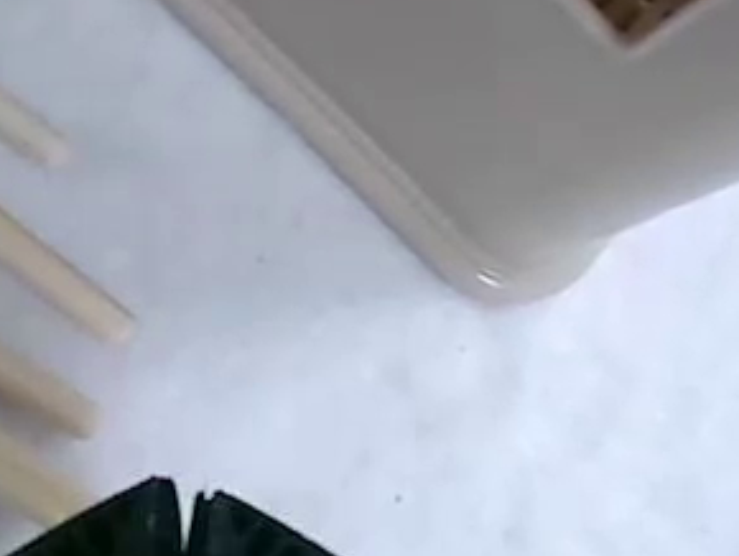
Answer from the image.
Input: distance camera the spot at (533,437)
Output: 19.0 cm
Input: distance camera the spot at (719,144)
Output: 14.5 cm
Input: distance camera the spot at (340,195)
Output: 18.7 cm
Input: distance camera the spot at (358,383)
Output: 17.9 cm
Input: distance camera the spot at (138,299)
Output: 16.6 cm
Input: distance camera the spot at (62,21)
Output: 17.2 cm
